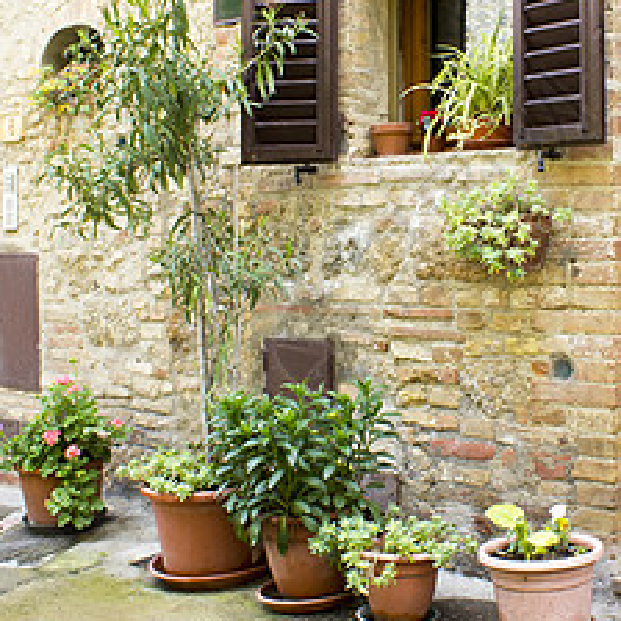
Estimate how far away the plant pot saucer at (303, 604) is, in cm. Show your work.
Edges: (256, 589), (350, 602)
Actual size ~ 36.8 cm
Size in the image = sqrt((350 - 256)**2 + (602 - 589)**2) = 95 px
Focal length ~ 1060 px
Distance from the camera = focal length * actual size / size in the image = 1060 * 36.8 / 95 = 410.6 cm
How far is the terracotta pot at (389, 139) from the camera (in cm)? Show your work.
Edges: (370, 137), (412, 137)
Actual size ~ 19.3 cm
Size in the image = 412 - 370 = 42 px
Distance from the camera = focal length * actual size / size in the image = 1060 * 19.3 / 42 = 487.1 cm
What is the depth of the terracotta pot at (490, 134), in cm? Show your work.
Edges: (463, 140), (512, 140)
Actual size ~ 21.0 cm
Size in the image = 512 - 463 = 49 px
Distance from the camera = focal length * actual size / size in the image = 1060 * 21.0 / 49 = 454.3 cm
